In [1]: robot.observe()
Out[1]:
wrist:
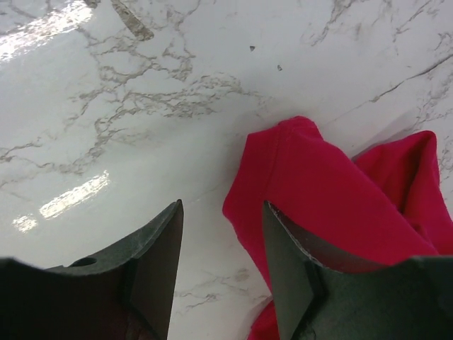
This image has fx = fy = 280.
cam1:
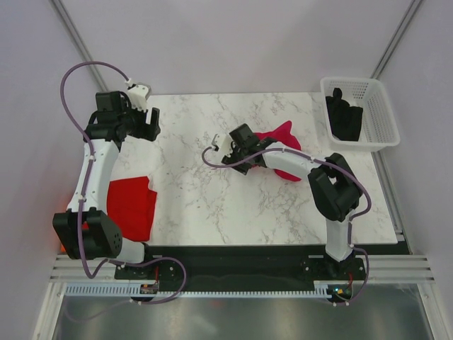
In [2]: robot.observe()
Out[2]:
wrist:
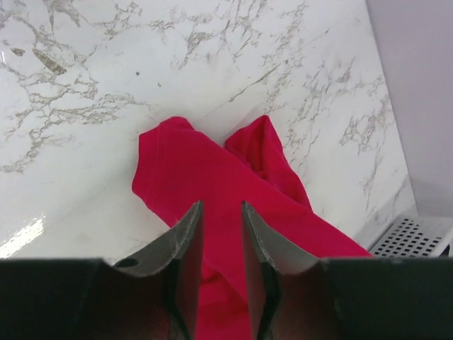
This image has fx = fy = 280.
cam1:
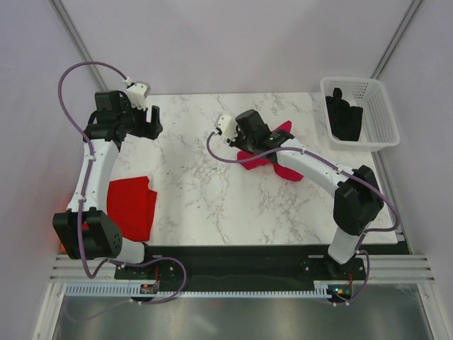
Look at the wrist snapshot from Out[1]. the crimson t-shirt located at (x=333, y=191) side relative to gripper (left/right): Right.
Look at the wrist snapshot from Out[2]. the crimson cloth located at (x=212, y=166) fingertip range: 120 millimetres.
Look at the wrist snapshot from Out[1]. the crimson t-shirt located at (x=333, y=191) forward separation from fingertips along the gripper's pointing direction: 18 millimetres.
